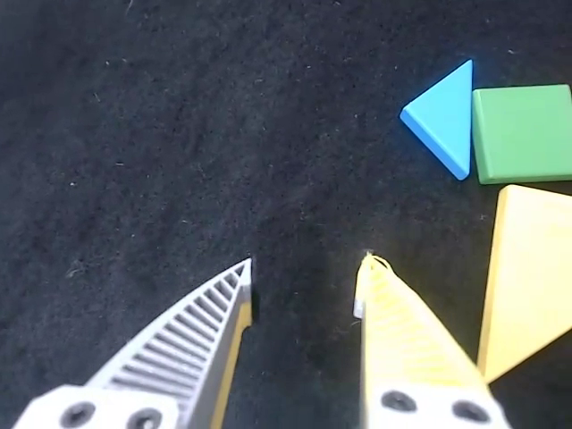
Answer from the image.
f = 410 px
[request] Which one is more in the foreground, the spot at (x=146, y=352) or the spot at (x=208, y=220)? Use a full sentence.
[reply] Looking at the spot at (x=146, y=352) and the spot at (x=208, y=220), the camera sits closer to the spot at (x=146, y=352).
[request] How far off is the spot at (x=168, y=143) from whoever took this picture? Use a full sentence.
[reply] The z-distance from the camera to the spot at (x=168, y=143) is 6.4 inches.
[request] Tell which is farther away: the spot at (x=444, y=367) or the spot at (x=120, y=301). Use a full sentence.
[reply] Ranking the spot at (x=444, y=367) and the spot at (x=120, y=301) by depth, the farther comes out as the spot at (x=120, y=301).
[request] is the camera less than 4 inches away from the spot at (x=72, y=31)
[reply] no
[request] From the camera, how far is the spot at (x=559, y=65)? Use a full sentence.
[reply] The distance from the camera to the spot at (x=559, y=65) comes out to 6.3 inches.
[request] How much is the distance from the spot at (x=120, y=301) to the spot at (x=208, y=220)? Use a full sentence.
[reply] The spot at (x=208, y=220) lies at a distance from the spot at (x=120, y=301) of about 1.7 inches.
